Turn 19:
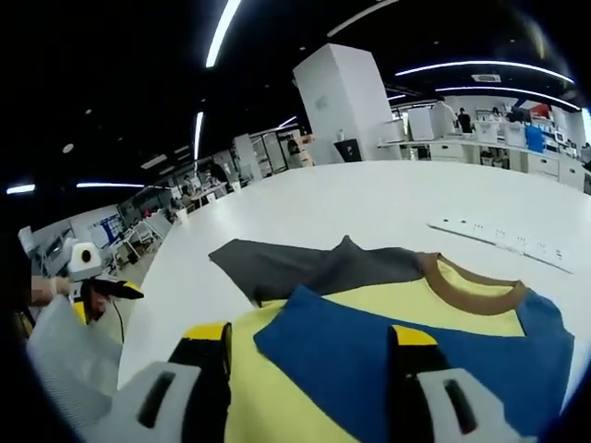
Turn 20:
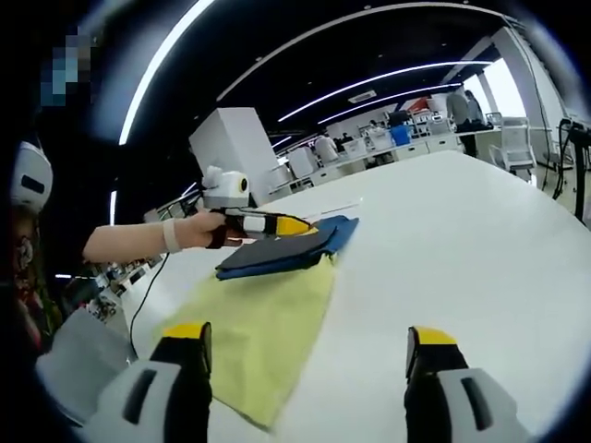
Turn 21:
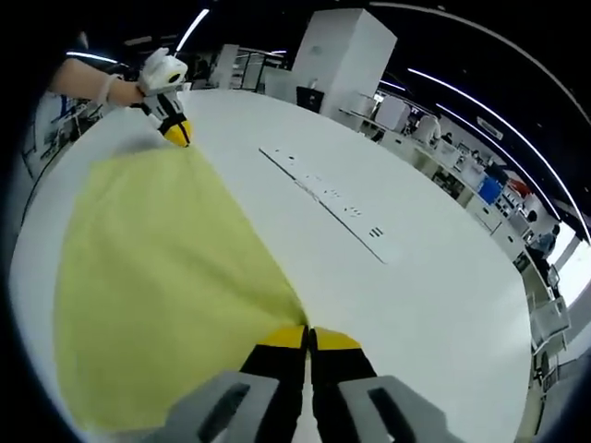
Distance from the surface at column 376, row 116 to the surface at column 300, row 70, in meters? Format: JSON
{"estimate_m": 1.503}
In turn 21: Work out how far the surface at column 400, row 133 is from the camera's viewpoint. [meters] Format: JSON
{"estimate_m": 1.936}
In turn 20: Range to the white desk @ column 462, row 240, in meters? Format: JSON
{"estimate_m": 0.193}
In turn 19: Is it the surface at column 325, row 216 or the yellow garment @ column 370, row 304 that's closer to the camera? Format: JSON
{"estimate": "yellow garment @ column 370, row 304"}
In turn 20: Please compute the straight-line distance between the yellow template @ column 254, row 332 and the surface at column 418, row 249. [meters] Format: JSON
{"estimate_m": 0.233}
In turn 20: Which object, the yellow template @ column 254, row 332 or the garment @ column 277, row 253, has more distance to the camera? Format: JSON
{"estimate": "garment"}
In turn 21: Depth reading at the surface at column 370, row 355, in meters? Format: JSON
{"estimate_m": 0.126}
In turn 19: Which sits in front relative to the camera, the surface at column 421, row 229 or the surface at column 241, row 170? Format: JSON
{"estimate": "surface at column 421, row 229"}
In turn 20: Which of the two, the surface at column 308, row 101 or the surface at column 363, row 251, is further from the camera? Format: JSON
{"estimate": "surface at column 308, row 101"}
